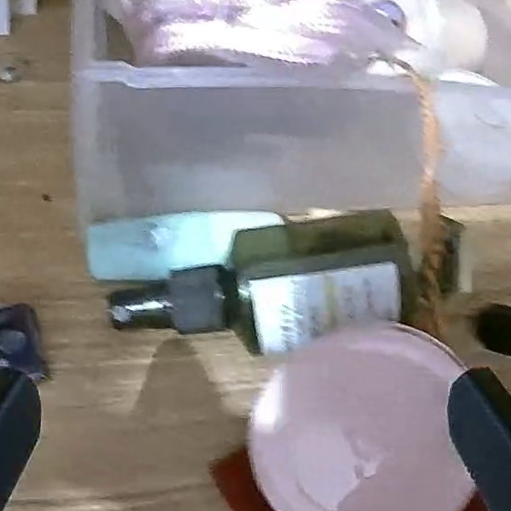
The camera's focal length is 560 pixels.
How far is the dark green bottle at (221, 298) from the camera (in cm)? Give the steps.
True size ≈ 9.3 cm
Opposite edges: (110, 319), (410, 265)
Size in the image = √((410 - 110)² + (319 - 265)²) = 305 px
Depth = focal length · true size / size in the image = 560 · 9.3 / 305 = 17.1 cm
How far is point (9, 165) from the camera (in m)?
0.211
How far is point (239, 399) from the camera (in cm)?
17.4
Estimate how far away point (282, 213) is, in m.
0.223
